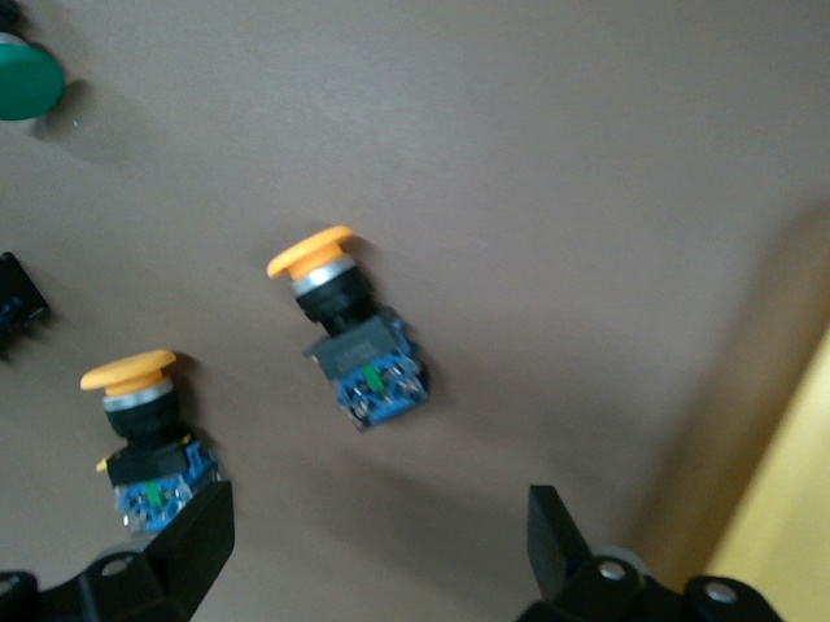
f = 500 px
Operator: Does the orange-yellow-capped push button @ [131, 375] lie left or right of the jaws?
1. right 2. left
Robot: 2
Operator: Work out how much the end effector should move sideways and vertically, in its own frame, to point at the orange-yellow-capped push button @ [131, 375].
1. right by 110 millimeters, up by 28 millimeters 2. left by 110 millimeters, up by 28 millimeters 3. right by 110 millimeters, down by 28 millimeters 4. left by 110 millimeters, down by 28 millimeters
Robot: 2
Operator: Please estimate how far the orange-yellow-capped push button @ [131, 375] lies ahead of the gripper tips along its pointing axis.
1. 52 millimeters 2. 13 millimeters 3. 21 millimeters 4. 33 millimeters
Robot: 1
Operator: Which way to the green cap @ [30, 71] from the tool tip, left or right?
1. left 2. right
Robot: 1
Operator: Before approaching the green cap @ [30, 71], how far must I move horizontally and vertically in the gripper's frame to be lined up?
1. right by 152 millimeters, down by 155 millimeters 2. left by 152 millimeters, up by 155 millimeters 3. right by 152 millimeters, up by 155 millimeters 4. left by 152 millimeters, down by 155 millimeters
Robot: 2
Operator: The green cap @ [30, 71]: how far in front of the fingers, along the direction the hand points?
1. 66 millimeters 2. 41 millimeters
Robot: 1
